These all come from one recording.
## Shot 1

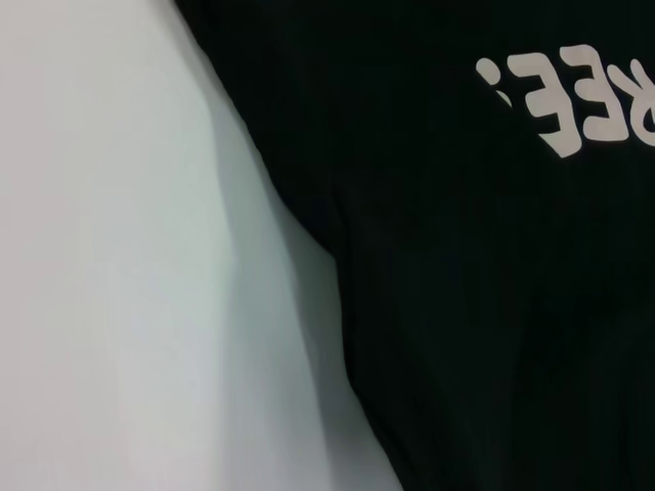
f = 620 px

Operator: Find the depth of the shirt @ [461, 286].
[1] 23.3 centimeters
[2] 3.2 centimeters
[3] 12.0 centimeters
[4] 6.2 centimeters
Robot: 1
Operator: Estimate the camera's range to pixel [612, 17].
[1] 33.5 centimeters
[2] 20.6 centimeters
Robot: 1
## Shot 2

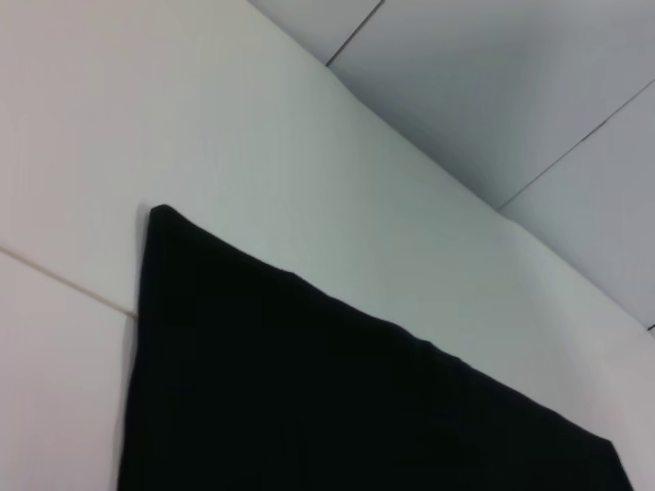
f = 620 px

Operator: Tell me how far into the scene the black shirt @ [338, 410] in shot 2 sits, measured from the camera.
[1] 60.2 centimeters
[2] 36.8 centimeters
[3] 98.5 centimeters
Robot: 2
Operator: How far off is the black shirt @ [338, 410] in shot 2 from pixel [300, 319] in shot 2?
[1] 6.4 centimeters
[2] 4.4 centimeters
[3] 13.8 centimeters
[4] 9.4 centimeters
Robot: 1
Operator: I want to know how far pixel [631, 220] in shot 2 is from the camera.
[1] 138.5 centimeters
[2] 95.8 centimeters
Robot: 2
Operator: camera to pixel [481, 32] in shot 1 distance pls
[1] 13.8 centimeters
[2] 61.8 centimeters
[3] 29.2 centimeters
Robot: 3
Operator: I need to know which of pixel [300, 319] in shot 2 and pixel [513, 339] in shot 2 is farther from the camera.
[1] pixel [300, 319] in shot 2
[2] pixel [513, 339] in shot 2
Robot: 2
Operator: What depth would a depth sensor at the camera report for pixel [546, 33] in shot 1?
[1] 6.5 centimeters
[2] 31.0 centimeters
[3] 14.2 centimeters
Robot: 2
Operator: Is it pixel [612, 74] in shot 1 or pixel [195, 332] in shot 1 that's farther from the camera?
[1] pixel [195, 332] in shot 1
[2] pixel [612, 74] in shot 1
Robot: 2
